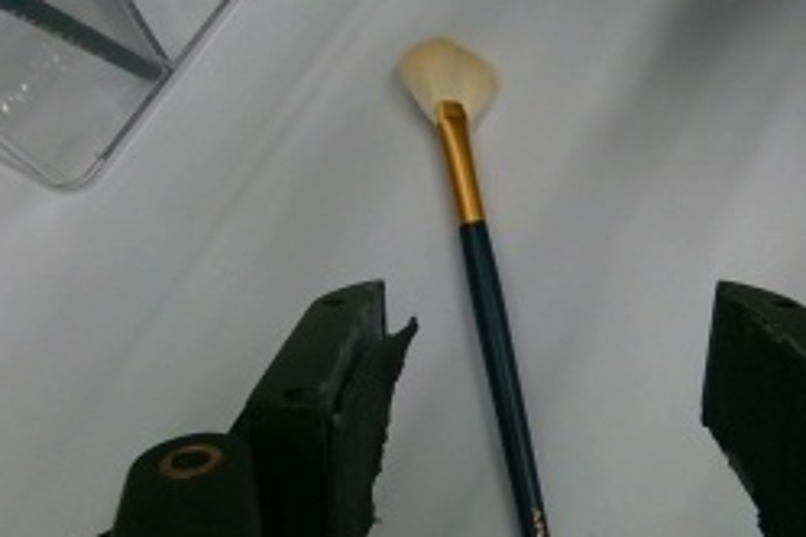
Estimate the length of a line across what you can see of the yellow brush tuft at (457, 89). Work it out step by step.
True span ≈ 2.5 cm
Edge pixels: (415, 48), (482, 114)
Apparent span = √((482 - 415)² + (114 - 48)²) = 94 px
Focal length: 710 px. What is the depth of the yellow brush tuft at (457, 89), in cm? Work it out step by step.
Distance = focal length · true span / apparent span = 710 · 2.5 / 94 = 18.9 cm
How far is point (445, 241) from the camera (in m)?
0.18
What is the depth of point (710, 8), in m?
0.21
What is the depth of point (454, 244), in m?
0.18
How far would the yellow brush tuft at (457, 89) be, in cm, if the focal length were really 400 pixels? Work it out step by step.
Distance = focal length · true span / apparent span = 400 · 2.5 / 94 = 10.6 cm
